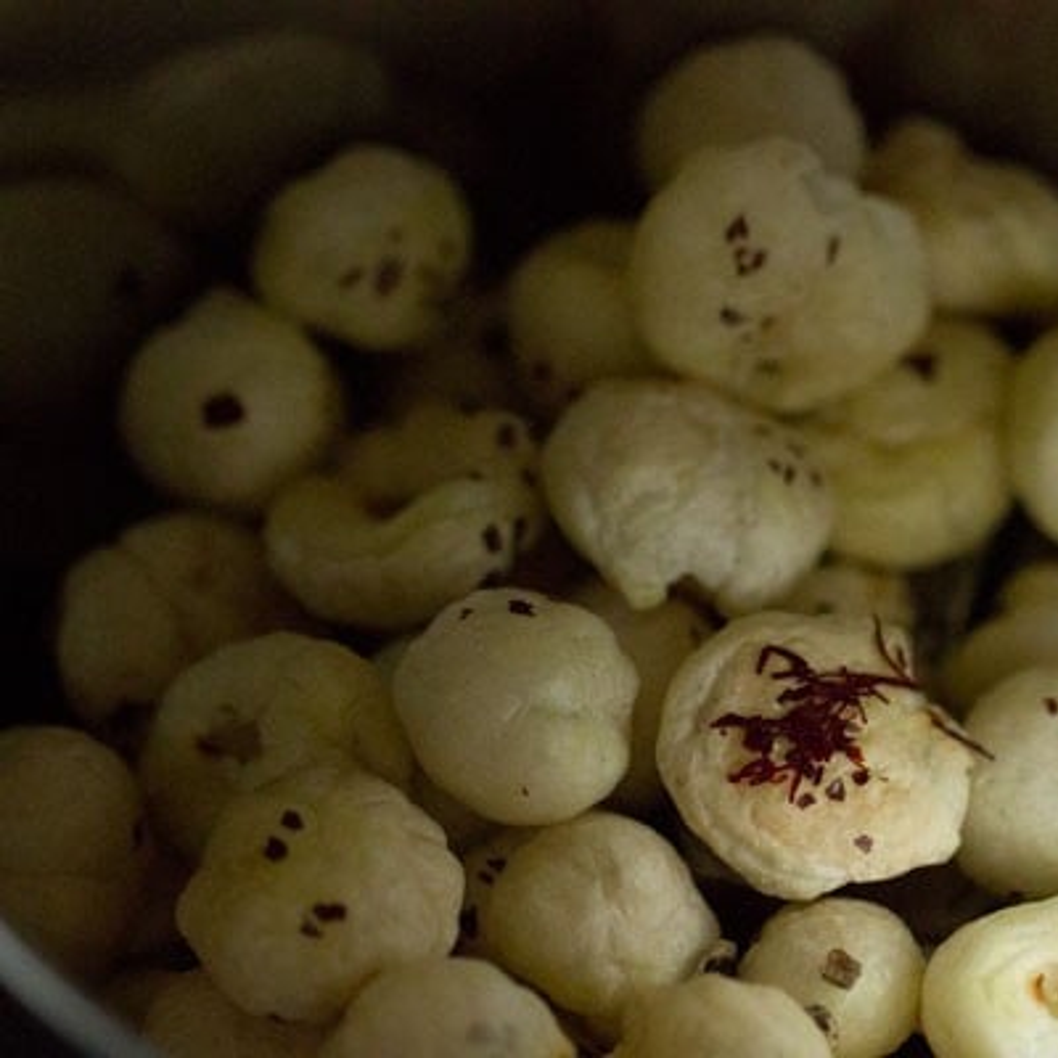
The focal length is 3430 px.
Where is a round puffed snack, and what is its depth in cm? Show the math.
Location: (813, 755)
Opposite edges: (673, 681), (958, 831)
Span in pixels = sqrt((958 - 673)^2 + (831 - 681)^2) = 322 px
True span ≈ 2.2 cm
Depth = focal length * true span / span in pixels = 3430 * 2.2 / 322 = 23.4 cm
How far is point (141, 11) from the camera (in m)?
0.243
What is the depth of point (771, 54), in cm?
26.4
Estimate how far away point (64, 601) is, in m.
0.253
